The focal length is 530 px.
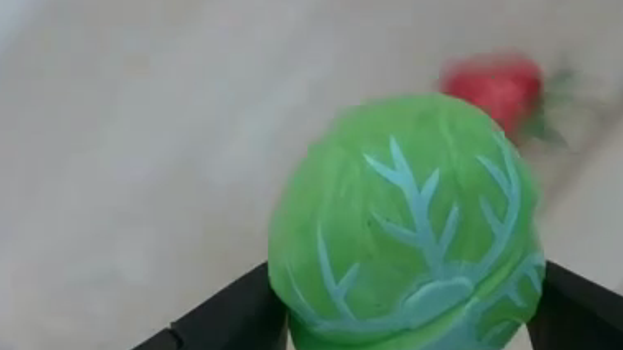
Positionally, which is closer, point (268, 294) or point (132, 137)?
point (268, 294)

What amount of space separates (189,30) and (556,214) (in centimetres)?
15.2

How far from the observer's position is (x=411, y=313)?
3.12 inches

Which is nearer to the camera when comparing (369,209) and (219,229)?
(369,209)

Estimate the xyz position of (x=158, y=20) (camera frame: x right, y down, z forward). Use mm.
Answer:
(-54, -55, 200)

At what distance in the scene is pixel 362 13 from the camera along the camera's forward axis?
0.651 ft

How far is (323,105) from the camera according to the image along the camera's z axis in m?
0.197

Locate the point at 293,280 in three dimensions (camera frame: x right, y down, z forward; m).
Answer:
(-0.003, 0.017, 0.084)

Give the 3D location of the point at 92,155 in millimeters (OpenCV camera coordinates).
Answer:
(-77, -7, 198)

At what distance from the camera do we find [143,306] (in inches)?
7.66

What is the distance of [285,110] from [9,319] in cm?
12.2

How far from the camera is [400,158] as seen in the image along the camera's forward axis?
0.080 meters

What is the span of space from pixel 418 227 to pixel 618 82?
16.3 cm

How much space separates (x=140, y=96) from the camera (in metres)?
0.198

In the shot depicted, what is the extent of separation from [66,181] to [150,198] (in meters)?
0.030

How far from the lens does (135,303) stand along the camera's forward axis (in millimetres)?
195

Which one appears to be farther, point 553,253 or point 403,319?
point 553,253

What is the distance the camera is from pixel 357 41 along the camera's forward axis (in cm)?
19.8

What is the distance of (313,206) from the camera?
0.083 meters

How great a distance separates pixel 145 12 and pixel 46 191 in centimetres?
7.3

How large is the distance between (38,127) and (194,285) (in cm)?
7.8
